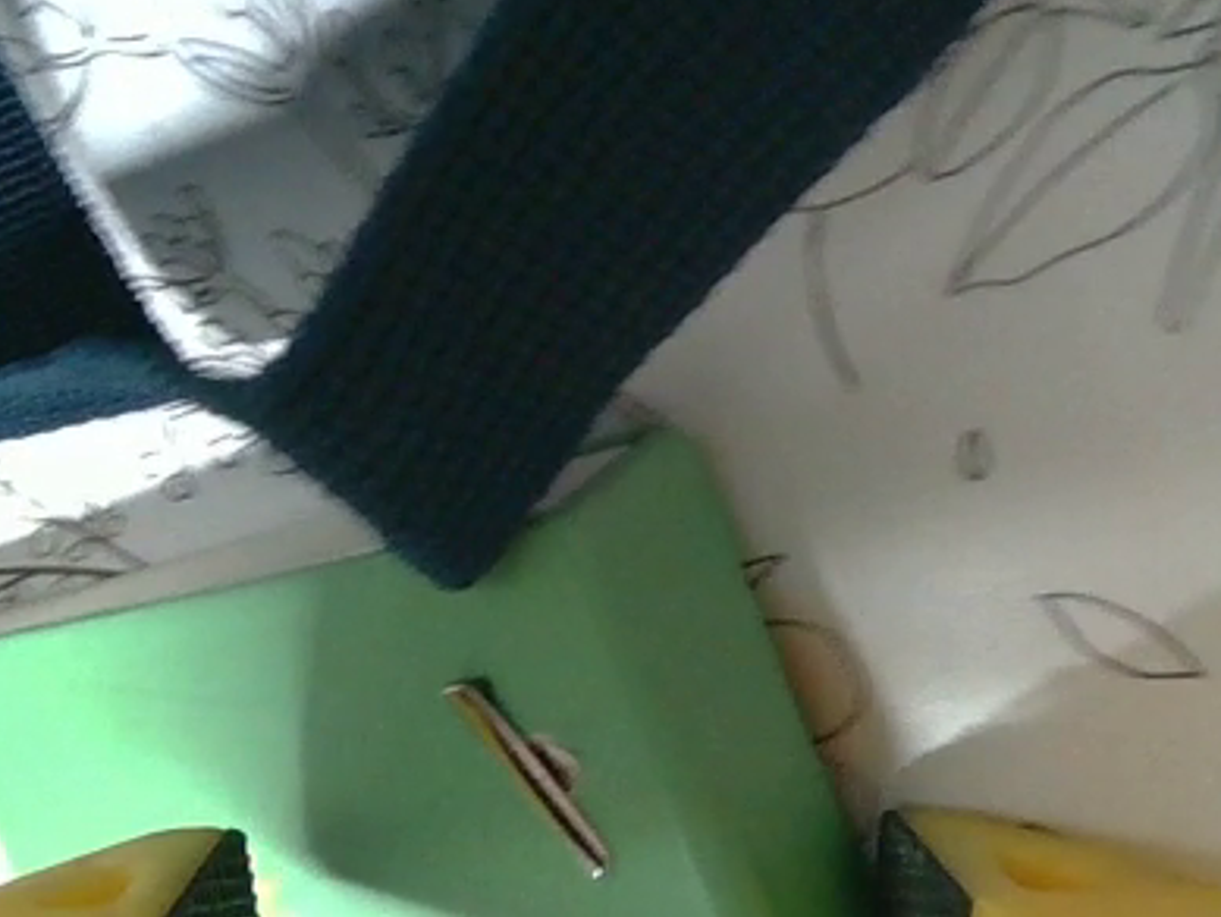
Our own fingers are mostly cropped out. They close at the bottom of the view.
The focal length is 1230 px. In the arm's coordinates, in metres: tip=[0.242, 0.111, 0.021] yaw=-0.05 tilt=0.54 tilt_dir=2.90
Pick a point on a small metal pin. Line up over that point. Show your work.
Small metal pin: pixel (528, 777)
Where the gripper would land: (558, 880)
Error right in the picture: about 0.001 m
Error up in the picture: about 0.014 m
Picture right, in the arm's axes = (cos(yaw), sin(yaw)) = (cos(-0.05), sin(-0.05)) = (0.999, -0.050)
Picture up, in the arm's axes = (-sin(yaw), cos(yaw)) = (0.050, 0.999)
Move = error right * picture right + error up * picture up = 0.001 * (0.999, -0.050) + 0.014 * (0.050, 0.999) = (0.002, 0.014) m
New position = tip + move = (0.242, 0.111) + (0.002, 0.014) = (0.244, 0.125) m
Distance to move = sqrt(0.002^2 + 0.014^2) = 0.014 m
Lined up before the move (within 0.02 m)? 0.014 < 0.02, so yes
